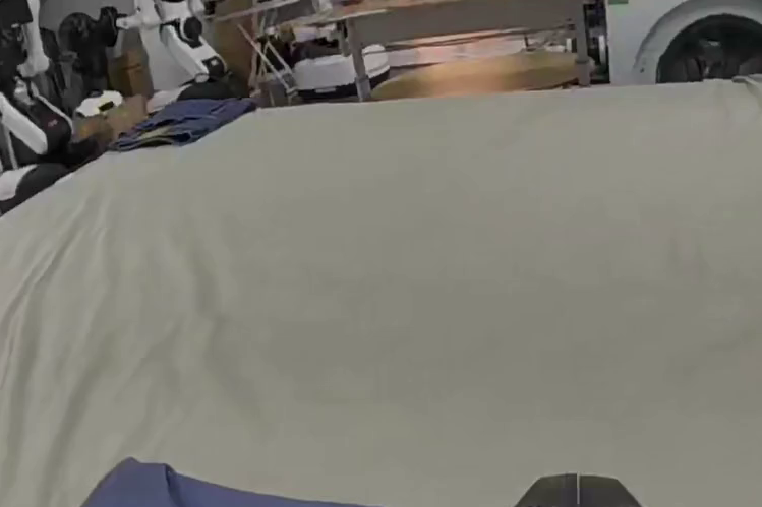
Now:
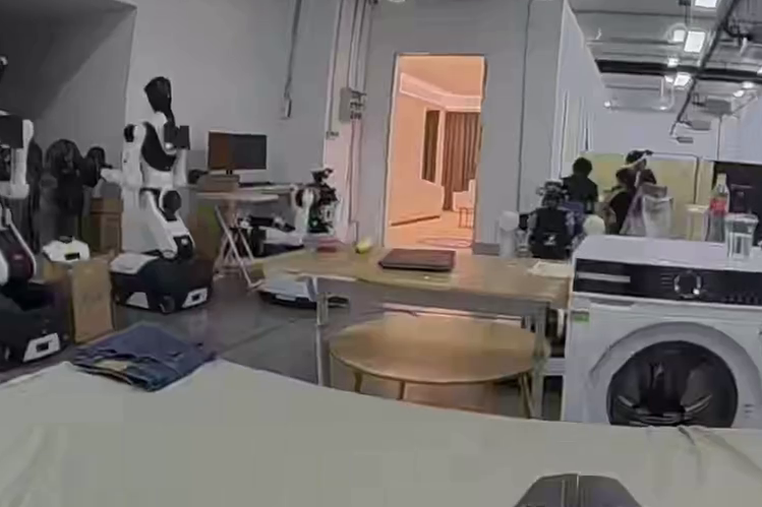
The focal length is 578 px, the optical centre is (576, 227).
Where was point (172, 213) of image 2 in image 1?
[196, 39]
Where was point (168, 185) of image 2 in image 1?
[186, 14]
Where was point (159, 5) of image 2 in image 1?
out of view
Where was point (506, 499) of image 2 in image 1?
[560, 134]
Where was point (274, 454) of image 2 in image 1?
[319, 148]
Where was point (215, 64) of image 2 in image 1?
out of view
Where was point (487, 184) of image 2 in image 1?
out of view
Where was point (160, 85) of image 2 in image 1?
out of view
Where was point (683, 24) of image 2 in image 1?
out of view
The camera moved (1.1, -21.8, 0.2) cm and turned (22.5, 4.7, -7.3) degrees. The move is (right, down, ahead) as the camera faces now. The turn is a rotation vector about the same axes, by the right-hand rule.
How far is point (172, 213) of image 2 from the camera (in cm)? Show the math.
In image 1: (196, 39)
Lens distortion: too large to triangulate
Depth ≈ 330.3 cm
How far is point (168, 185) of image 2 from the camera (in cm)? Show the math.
In image 1: (186, 14)
Lens distortion: too large to triangulate
Depth ≈ 326.7 cm
